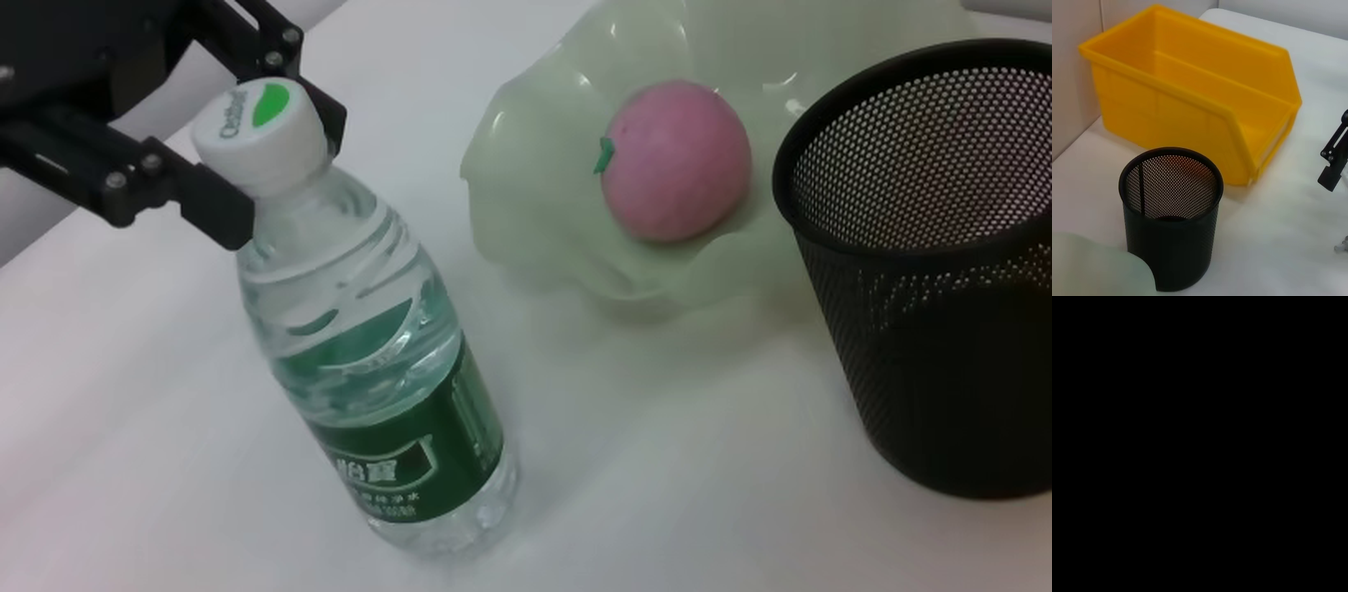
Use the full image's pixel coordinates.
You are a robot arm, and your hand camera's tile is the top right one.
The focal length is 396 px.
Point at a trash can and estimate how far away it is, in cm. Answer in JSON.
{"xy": [1171, 251], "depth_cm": 31.5}
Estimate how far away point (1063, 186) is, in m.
0.44
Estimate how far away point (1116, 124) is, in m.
0.48
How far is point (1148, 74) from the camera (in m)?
0.39
